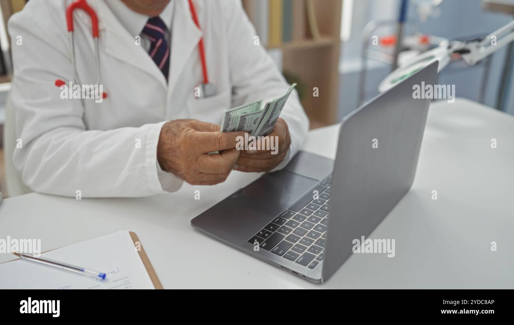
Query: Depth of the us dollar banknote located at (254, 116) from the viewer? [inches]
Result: 39.8 in
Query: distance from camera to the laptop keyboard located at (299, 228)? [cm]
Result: 99.0 cm
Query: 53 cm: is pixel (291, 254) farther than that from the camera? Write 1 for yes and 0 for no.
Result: 1
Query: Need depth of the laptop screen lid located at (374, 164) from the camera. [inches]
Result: 36.1 in
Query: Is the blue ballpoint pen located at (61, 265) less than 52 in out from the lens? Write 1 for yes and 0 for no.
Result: 1
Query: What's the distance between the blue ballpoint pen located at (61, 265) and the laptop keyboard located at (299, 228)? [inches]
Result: 13.6 in
